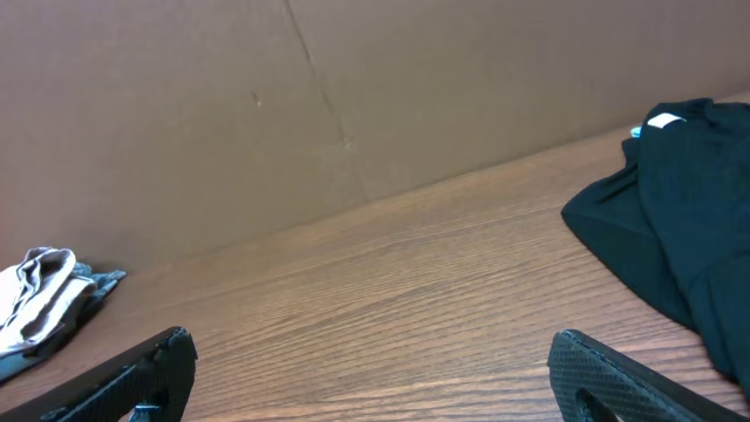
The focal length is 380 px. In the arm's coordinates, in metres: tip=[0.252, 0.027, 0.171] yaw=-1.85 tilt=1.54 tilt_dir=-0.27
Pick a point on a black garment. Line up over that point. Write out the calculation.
Black garment: at (660, 217)
Going straight down, the gripper lands: below the image
Error right in the image ≈ 0.211 m
Error up in the image ≈ 0.226 m
Image right, in the arm's axes = (cos(yaw), sin(yaw)) = (cos(-1.85), sin(-1.85)) = (-0.276, -0.961)
Image up, in the arm's axes = (-sin(yaw), cos(yaw)) = (0.961, -0.276)
Move = error right · image right + error up · image up = 0.211 · (-0.276, -0.961) + 0.226 · (0.961, -0.276) = (0.159, -0.265) m
Goal = tip + move = (0.252, 0.027) + (0.159, -0.265) = (0.411, -0.238) m
Distance to move = √(0.159² + (-0.265)²) = 0.309 m
Lined up to begin with (within 0.02 m)? 0.309 ≥ 0.02, so no
